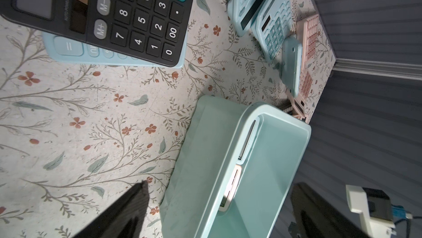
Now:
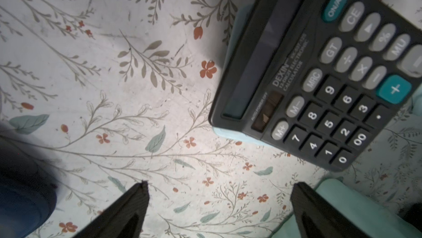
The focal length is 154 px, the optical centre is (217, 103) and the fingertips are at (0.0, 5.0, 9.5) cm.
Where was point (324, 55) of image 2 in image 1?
out of view
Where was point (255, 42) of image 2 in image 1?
out of view
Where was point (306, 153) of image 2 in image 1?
[136, 50]
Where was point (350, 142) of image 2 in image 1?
[167, 36]
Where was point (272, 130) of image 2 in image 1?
[93, 29]
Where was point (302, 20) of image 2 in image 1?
out of view
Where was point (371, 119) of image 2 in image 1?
[172, 15]
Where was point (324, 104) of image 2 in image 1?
[130, 2]
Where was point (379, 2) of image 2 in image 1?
out of view
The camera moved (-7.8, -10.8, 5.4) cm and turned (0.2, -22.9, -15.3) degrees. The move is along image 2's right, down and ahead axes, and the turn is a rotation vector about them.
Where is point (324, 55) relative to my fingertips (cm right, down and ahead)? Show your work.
Same point in image 1: out of view, so can't triangulate
Estimated depth ≈ 10.6 cm
Right of the camera ≈ 7.4 cm
Down from the camera ≈ -3.1 cm
From the fingertips = (right, down, depth) − fingertips = (7.4, -3.1, 10.6) − (0.0, 5.0, 9.5) = (7.4, -8.1, 1.1) cm
Between the fingers? no
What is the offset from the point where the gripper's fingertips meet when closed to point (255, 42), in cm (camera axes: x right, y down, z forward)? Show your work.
Same point in image 1: out of view, so can't triangulate
Estimated depth ≈ 9.6 cm
Right of the camera ≈ 2.3 cm
Down from the camera ≈ -3.5 cm
From the fingertips = (right, down, depth) − fingertips = (2.3, -3.5, 9.6) − (0.0, 5.0, 9.5) = (2.3, -8.5, 0.1) cm
Between the fingers? no
